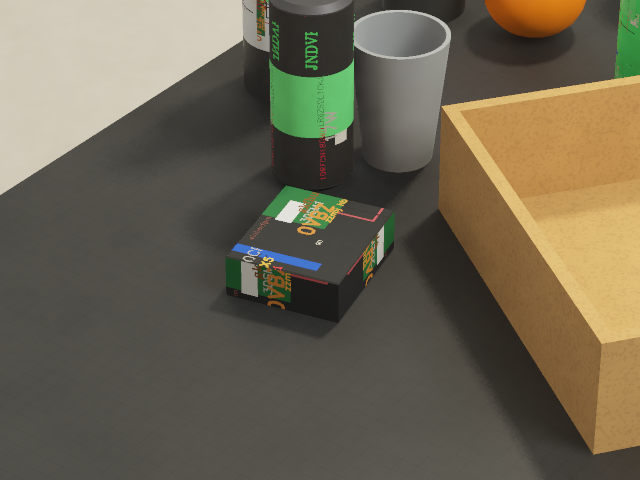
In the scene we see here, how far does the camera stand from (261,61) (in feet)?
5.375

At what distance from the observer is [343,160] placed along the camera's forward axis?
1553mm

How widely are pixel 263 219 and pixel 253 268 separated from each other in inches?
1.88

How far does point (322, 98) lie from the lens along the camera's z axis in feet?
4.981

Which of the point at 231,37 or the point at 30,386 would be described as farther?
the point at 231,37

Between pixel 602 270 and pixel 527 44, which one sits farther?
pixel 527 44

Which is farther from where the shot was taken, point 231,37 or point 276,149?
point 231,37

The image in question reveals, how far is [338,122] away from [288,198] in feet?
0.219

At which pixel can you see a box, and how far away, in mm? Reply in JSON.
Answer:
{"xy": [310, 253], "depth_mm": 1450}

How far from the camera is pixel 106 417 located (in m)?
1.364

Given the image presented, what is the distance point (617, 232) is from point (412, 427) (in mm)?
234

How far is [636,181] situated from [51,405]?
423mm

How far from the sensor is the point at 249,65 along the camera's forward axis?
5.414 ft

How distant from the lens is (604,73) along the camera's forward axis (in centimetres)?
168.6

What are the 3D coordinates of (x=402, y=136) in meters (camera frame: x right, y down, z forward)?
(0.053, -0.066, 1.561)

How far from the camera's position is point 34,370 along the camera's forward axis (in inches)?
55.16

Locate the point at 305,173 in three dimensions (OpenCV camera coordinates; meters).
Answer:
(-0.009, -0.042, 1.548)

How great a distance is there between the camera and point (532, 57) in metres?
1.705
